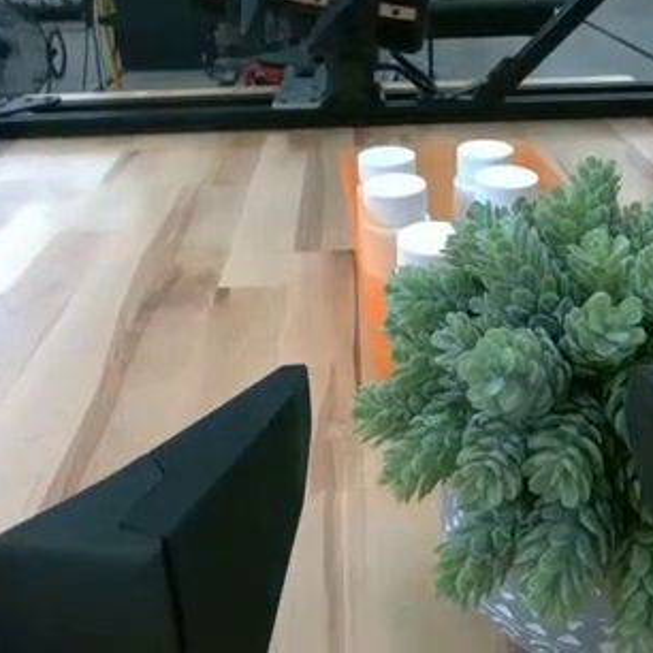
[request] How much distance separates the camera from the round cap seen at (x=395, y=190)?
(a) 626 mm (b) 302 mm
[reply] b
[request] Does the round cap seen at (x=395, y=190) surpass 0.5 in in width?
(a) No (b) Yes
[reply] b
